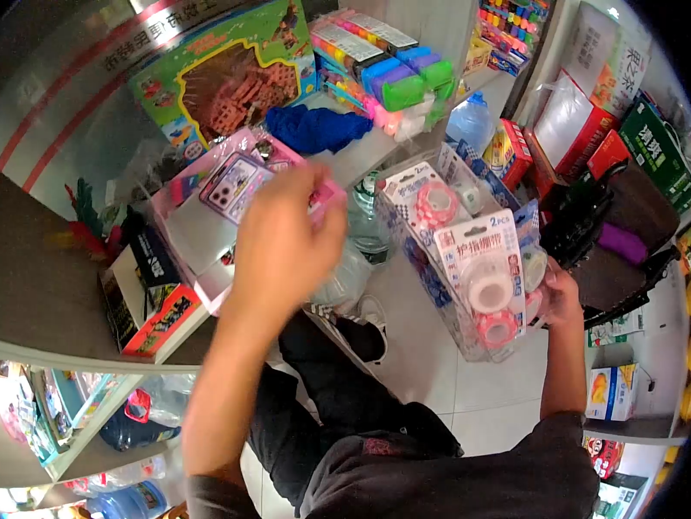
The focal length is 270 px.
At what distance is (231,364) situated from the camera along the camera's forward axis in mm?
203

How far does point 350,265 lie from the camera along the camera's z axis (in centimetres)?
71.5

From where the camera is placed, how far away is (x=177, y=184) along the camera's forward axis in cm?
36.4

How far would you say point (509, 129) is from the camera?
0.94 meters

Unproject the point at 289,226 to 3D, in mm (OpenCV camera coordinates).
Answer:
(-43, -25, 198)

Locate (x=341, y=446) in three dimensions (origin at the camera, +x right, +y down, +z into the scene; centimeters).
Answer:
(0.1, 36.9, 43.3)

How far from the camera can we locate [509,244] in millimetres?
229

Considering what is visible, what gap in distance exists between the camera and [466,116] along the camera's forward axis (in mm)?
943

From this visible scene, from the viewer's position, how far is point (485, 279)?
235 millimetres

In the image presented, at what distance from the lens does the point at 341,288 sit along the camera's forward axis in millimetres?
723

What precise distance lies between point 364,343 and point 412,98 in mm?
781

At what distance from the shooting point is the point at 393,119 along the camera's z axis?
39.3 centimetres

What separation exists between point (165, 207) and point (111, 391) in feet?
1.09

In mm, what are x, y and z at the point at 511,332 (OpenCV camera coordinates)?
(189, 79, 247)

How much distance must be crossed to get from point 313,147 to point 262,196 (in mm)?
243
